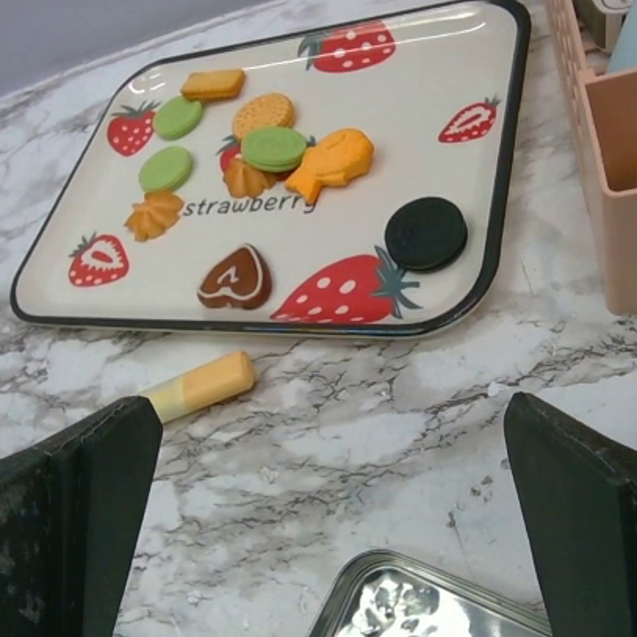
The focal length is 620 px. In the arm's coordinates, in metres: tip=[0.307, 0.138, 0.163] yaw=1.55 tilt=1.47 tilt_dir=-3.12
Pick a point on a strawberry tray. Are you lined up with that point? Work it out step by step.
Strawberry tray: at (426, 80)
Going straight down, the gripper lands at: (462, 554)
Offset right in the image ≈ 0.014 m, ignoring height (the point only appears left of the landing spot because of the viewpoint)
Offset up in the image ≈ 0.307 m
Image right, in the arm's axes = (cos(yaw), sin(yaw)) = (cos(1.55), sin(1.55)) = (0.021, 1.000)
Image up, in the arm's axes = (-sin(yaw), cos(yaw)) = (-1.000, 0.021)
Move = offset right · image right + offset up · image up = 0.014 · (0.021, 1.000) + 0.307 · (-1.000, 0.021) = (-0.307, 0.020) m
New position = tip + move = (0.307, 0.138) + (-0.307, 0.020) = (0.000, 0.158) m
Length of the move = √((-0.307)² + 0.020²) = 0.308 m
Lined up (within 0.02 m)? 0.308 ≥ 0.02, so no
